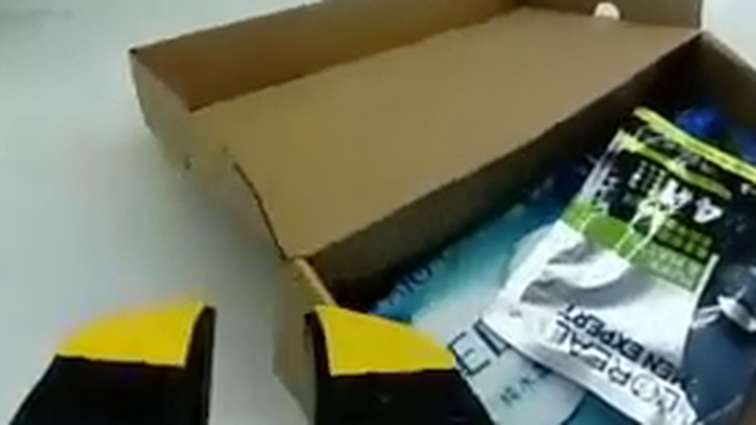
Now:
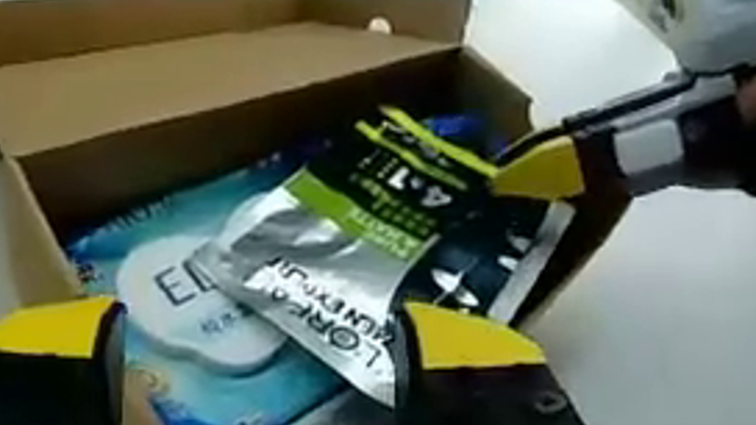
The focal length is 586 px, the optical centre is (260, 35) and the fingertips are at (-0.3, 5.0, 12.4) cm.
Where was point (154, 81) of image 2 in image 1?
[407, 113]
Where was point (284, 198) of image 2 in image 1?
[565, 234]
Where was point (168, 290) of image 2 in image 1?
[462, 359]
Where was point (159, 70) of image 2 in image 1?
[405, 96]
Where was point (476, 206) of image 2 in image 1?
[743, 215]
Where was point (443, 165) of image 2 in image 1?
[706, 171]
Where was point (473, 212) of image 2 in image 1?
[741, 224]
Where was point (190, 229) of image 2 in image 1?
[475, 283]
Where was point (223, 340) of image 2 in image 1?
[524, 407]
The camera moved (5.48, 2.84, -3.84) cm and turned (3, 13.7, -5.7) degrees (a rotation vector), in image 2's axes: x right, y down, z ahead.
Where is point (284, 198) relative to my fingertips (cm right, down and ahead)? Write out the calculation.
Match in image 1: (565, 234)
Lens distortion: too large to triangulate
Depth ≈ 27.6 cm
Right of the camera ≈ 1.2 cm
Down from the camera ≈ 7.9 cm
Offset = (right, down, depth) - fingertips = (1.2, 7.9, 27.6) - (-0.3, 5.0, 12.4) = (1.5, 2.9, 15.2) cm
Between the fingers? no
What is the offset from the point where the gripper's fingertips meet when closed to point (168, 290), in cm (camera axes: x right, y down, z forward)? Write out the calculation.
Match in image 1: (462, 359)
Lens distortion: too large to triangulate
Depth ≈ 22.6 cm
Right of the camera ≈ -3.9 cm
Down from the camera ≈ 10.6 cm
Offset = (right, down, depth) - fingertips = (-3.9, 10.6, 22.6) - (-0.3, 5.0, 12.4) = (-3.6, 5.6, 10.2) cm
Between the fingers? no
